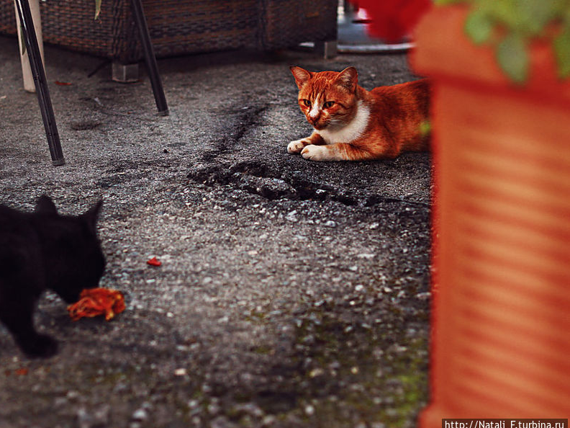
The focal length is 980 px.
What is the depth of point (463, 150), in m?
0.953
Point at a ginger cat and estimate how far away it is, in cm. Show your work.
Pixel: (359, 117)
Endpoints: (303, 112), (427, 122)
Size in the image = √((427 - 303)² + (122 - 112)²) = 124 px
Actual size ≈ 22.9 cm
Distance = focal length × actual size / size in the image = 980 × 22.9 / 124 = 181.0 cm
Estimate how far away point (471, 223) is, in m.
0.960
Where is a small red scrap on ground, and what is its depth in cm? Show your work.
Pixel: (97, 304)
Endpoints: (67, 309), (124, 299)
Size in the image = √((124 - 67)² + (309 - 299)²) = 58 px
Actual size ≈ 7.7 cm
Distance = focal length × actual size / size in the image = 980 × 7.7 / 58 = 130.1 cm
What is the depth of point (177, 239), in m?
1.505
